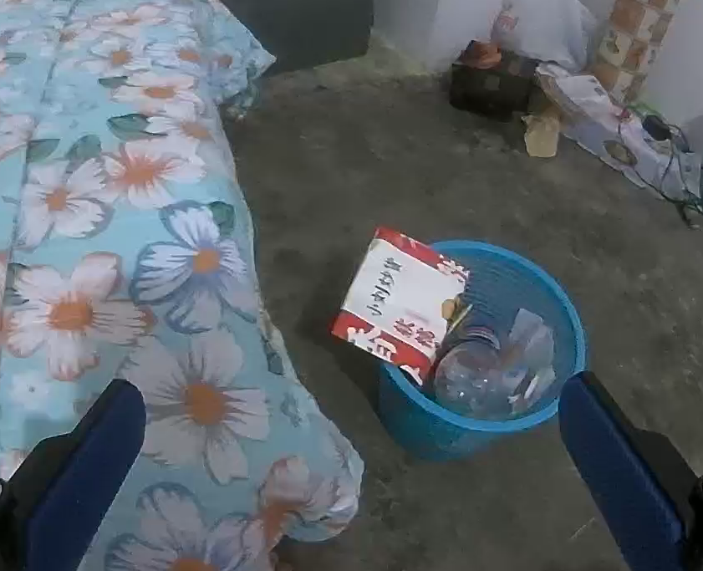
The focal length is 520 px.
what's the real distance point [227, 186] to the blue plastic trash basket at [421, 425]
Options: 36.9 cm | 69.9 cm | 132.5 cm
36.9 cm
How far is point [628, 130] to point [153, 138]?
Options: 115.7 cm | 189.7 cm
115.7 cm
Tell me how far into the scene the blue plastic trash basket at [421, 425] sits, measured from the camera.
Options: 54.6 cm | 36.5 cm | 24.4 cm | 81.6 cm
54.6 cm
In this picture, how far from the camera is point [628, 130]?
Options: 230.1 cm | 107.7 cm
107.7 cm
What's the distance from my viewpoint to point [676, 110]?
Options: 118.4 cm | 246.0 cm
118.4 cm
